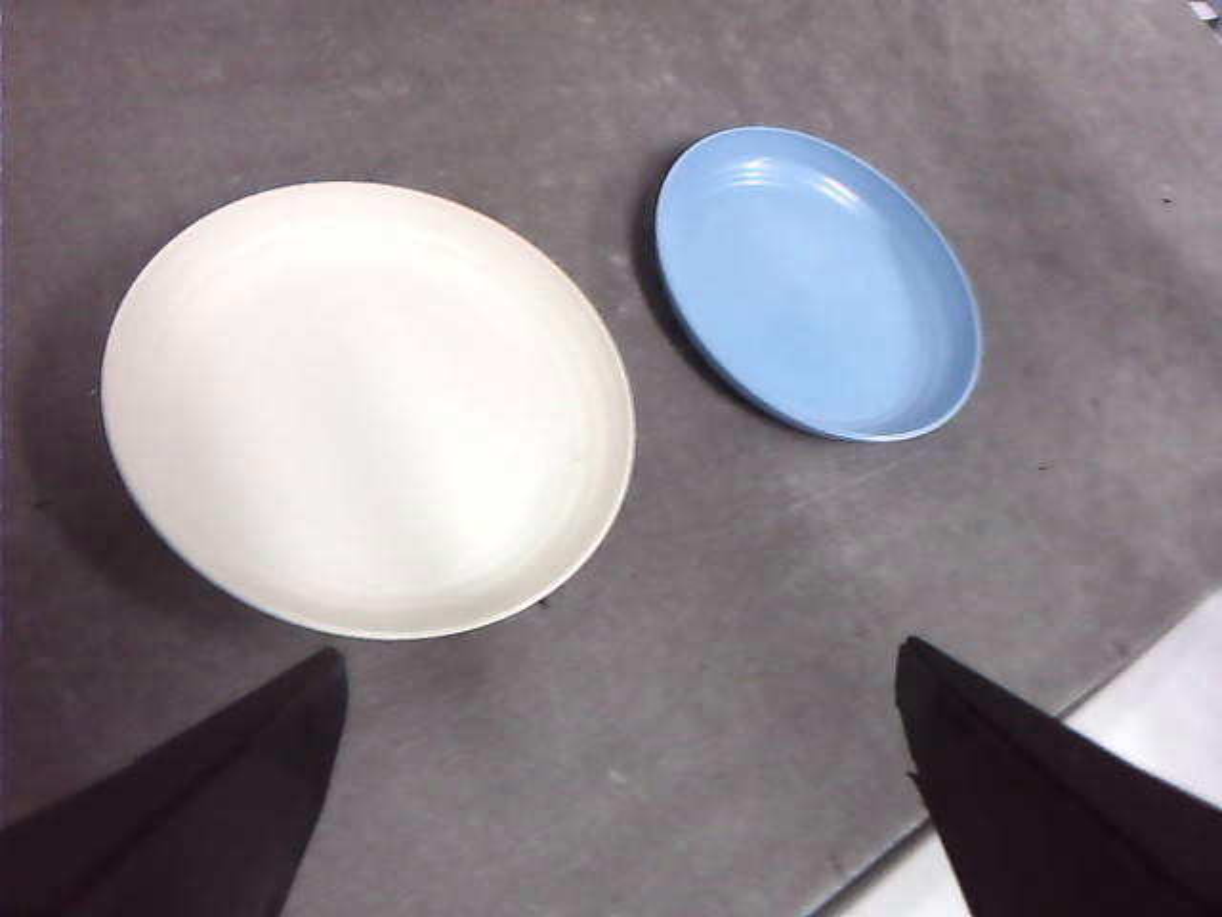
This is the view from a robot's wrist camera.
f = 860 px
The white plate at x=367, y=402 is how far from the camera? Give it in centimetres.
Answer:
The depth is 36.2 cm.
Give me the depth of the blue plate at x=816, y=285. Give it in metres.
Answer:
It's 0.490 m away.
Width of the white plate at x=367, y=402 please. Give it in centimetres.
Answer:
Somewhere near 20.1 cm.
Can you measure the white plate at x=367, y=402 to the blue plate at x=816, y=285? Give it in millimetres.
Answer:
~261 mm
